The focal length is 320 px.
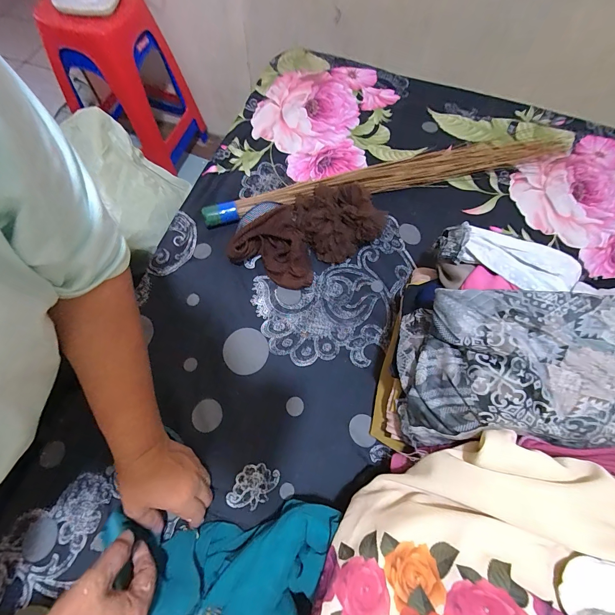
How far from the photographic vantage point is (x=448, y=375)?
1.093 feet

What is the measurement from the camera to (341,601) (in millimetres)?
282

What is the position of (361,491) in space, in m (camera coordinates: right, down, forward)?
(0.063, 0.216, 0.379)

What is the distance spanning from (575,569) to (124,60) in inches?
55.47

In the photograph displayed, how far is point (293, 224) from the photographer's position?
1.859 ft

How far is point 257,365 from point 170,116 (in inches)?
52.46

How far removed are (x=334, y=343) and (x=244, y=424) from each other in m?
0.19

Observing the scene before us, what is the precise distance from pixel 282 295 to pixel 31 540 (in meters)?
0.47

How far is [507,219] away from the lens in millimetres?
662

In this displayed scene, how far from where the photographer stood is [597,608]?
10.14 inches

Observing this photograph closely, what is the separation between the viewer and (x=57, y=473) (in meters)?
0.53

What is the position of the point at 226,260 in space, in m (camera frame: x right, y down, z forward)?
(-0.148, -0.085, 0.589)

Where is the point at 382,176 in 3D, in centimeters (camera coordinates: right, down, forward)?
(14.7, -25.7, 63.5)

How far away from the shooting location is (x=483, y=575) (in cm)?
26.5

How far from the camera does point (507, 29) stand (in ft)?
2.49

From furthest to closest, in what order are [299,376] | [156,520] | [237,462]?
[299,376] > [237,462] > [156,520]

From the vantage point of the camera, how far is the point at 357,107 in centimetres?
75.3

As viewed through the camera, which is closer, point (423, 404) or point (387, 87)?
point (423, 404)

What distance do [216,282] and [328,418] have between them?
0.30 m

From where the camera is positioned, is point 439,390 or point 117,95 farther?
point 117,95

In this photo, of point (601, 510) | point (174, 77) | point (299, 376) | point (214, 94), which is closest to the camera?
point (601, 510)

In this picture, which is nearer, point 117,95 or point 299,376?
point 299,376

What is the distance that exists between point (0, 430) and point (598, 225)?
0.95m
